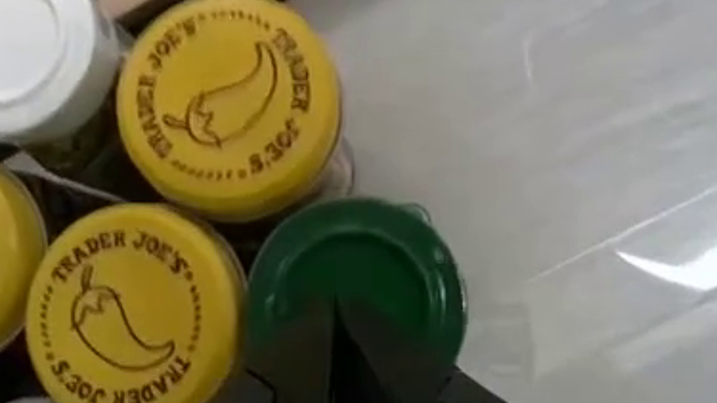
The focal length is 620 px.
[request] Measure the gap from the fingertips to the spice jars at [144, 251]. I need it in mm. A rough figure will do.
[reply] 48 mm
